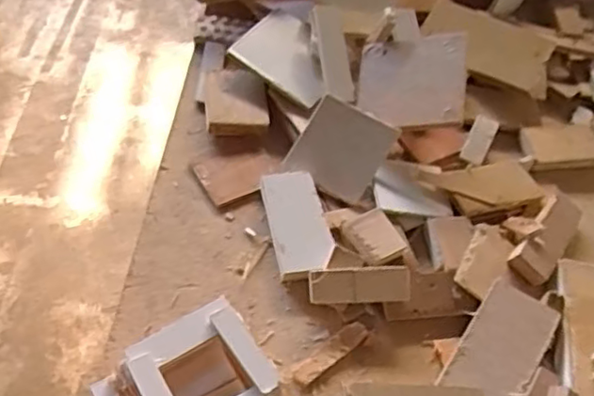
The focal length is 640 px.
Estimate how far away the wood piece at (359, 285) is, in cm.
51.8
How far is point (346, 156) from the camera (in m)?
0.593
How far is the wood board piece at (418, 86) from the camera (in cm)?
60.8
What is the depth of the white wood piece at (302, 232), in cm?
56.0
